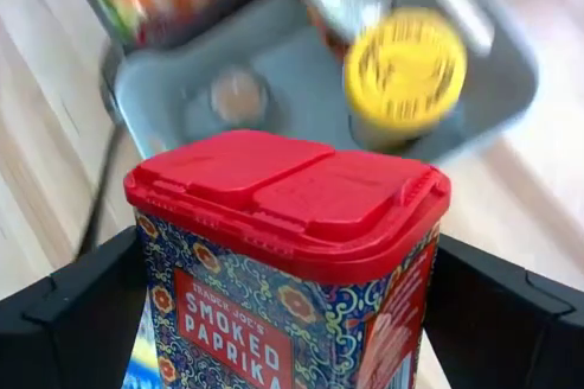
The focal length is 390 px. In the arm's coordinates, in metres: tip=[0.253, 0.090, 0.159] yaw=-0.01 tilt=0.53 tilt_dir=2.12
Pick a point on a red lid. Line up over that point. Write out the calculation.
Red lid: pixel (325, 211)
Going straight down, the gripper lands at: (283, 244)
Offset right in the picture ≈ 0.016 m
Offset up in the picture ≈ 0.010 m
Picture right, in the arm's axes = (cos(yaw), sin(yaw)) = (cos(-0.01), sin(-0.01)) = (1.000, -0.010)
Picture up, in the arm's axes = (-sin(yaw), cos(yaw)) = (0.010, 1.000)
Move = offset right × picture right + offset up × picture up = 0.016 × (1.000, -0.010) + 0.010 × (0.010, 1.000) = (0.016, 0.010) m
New position = tip + move = (0.253, 0.090) + (0.016, 0.010) = (0.269, 0.100) m
Length of the move = √(0.016² + 0.010²) = 0.019 m
Lined up already (within 0.02 m)? 0.019 < 0.02, so yes
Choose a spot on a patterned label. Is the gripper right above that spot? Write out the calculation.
Patterned label: pixel (230, 332)
Going straight down, the gripper lands at: (283, 244)
Offset right in the picture ≈ -0.006 m
Offset up in the picture ≈ -0.016 m
Picture right, in the arm's axes = (cos(yaw), sin(yaw)) = (cos(-0.01), sin(-0.01)) = (1.000, -0.010)
Picture up, in the arm's axes = (-sin(yaw), cos(yaw)) = (0.010, 1.000)
Move = offset right × picture right + offset up × picture up = -0.006 × (1.000, -0.010) + (-0.016) × (0.010, 1.000) = (-0.006, -0.016) m
New position = tip + move = (0.253, 0.090) + (-0.006, -0.016) = (0.247, 0.074) m
Length of the move = √((-0.006)² + (-0.016)²) = 0.017 m
Lined up (within 0.02 m)? 0.017 < 0.02, so yes
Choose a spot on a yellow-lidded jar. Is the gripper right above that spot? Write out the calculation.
Yellow-lidded jar: pixel (406, 57)
Going straight down, the gripper lands at: (283, 244)
Offset right in the picture ≈ 0.040 m
Offset up in the picture ≈ 0.073 m
Picture right, in the arm's axes = (cos(yaw), sin(yaw)) = (cos(-0.01), sin(-0.01)) = (1.000, -0.010)
Picture up, in the arm's axes = (-sin(yaw), cos(yaw)) = (0.010, 1.000)
Move = offset right × picture right + offset up × picture up = 0.040 × (1.000, -0.010) + 0.073 × (0.010, 1.000) = (0.041, 0.073) m
New position = tip + move = (0.253, 0.090) + (0.041, 0.073) = (0.294, 0.163) m
Length of the move = √(0.041² + 0.073²) = 0.084 m
Lined up (within 0.02 m)? 0.084 ≥ 0.02, so no
